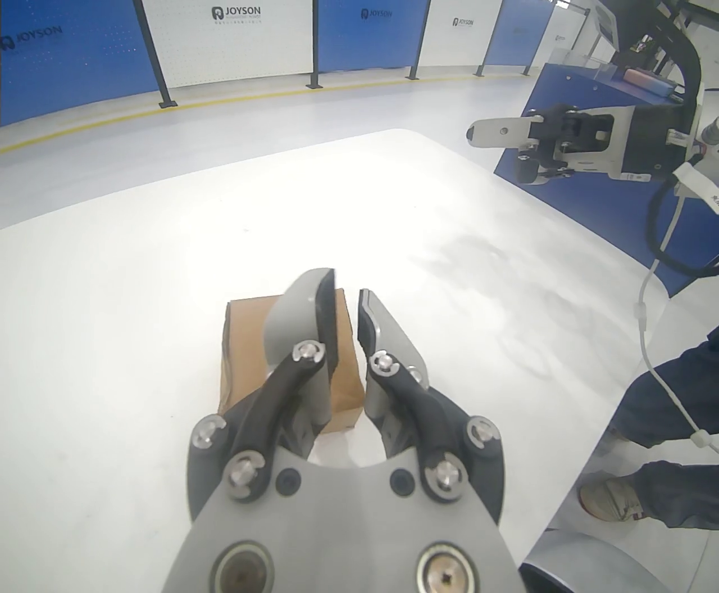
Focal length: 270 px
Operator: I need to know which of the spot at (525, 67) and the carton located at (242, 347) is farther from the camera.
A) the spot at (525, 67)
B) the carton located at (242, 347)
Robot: A)
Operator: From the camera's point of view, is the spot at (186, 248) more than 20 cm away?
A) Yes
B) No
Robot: A)
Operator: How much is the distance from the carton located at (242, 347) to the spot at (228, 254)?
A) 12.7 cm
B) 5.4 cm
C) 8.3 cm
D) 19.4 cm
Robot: D)
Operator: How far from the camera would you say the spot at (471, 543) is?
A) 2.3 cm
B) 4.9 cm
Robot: B)
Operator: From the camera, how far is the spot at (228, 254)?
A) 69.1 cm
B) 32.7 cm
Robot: B)
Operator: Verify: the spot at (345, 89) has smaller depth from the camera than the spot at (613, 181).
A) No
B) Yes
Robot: A)
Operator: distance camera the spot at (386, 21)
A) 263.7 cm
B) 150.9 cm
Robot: A)
